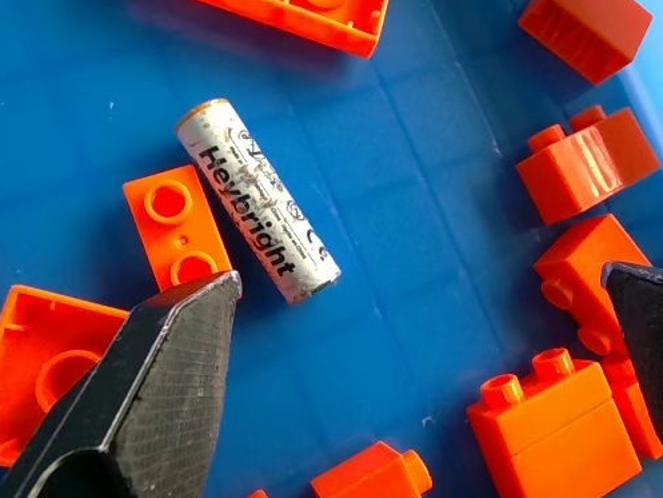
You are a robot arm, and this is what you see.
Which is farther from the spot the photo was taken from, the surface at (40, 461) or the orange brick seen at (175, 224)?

The more distant is the orange brick seen at (175, 224).

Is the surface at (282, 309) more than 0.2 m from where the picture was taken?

no

